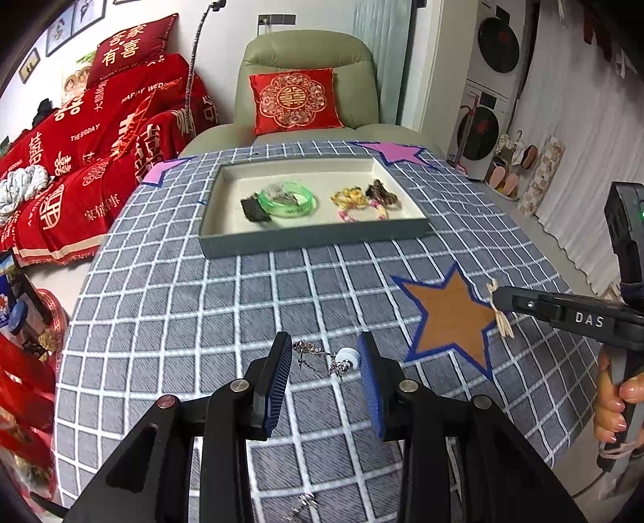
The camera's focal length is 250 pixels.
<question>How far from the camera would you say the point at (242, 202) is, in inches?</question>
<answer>~13.1 inches</answer>
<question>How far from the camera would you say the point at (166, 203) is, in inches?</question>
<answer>~14.2 inches</answer>
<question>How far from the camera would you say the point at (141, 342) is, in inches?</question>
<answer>~7.7 inches</answer>
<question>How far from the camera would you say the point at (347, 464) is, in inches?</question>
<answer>~5.8 inches</answer>
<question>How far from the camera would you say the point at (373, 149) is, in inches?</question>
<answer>~22.3 inches</answer>
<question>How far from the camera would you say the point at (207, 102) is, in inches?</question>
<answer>~45.6 inches</answer>
